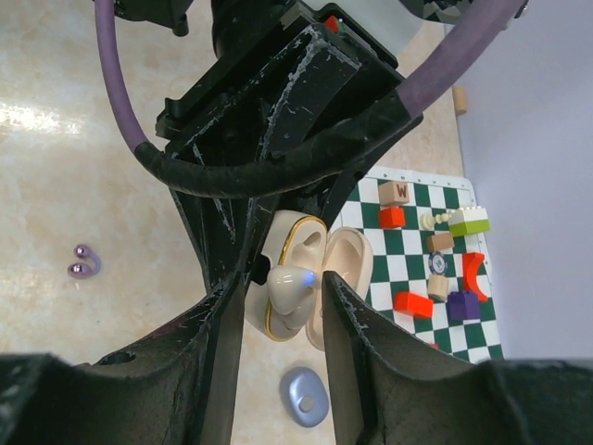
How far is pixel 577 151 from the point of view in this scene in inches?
23.11

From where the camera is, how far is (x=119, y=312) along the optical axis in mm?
367

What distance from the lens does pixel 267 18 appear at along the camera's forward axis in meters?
0.15

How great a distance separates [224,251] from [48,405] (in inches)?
5.50

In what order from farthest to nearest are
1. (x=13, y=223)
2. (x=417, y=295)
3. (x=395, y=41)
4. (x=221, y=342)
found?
1. (x=417, y=295)
2. (x=13, y=223)
3. (x=395, y=41)
4. (x=221, y=342)

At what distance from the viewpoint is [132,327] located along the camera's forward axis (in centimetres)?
37.1

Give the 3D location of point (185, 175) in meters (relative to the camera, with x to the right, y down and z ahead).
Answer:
(-0.031, -0.013, 0.114)

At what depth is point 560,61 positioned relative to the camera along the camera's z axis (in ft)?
2.02

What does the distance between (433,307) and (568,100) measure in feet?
1.22

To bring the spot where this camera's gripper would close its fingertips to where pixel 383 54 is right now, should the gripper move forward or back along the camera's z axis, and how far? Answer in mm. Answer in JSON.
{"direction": "forward", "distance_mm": 22}

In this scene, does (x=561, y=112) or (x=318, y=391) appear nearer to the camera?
(x=318, y=391)

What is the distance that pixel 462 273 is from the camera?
2.115 feet

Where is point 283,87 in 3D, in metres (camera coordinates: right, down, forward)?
(-0.004, -0.048, 0.142)

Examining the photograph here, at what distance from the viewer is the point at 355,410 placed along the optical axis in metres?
0.07

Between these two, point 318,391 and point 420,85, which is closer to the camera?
point 420,85

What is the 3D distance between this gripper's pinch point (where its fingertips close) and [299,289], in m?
0.01

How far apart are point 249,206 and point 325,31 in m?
0.07

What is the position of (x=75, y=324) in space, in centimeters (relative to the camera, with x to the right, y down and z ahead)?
(-19.3, 8.9, 34.6)

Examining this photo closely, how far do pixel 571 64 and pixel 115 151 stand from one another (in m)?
0.65

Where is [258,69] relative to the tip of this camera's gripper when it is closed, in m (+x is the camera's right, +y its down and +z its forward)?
(-0.010, -0.083, 0.013)

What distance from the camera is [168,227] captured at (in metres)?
0.41

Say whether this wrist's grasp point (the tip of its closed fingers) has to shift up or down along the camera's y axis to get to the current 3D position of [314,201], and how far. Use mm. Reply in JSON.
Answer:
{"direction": "up", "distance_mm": 31}

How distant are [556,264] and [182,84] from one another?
22.85 inches

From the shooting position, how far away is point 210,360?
8.1 cm

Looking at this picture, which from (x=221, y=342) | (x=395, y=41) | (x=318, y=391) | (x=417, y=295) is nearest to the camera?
(x=221, y=342)

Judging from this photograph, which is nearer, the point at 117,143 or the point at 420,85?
the point at 420,85
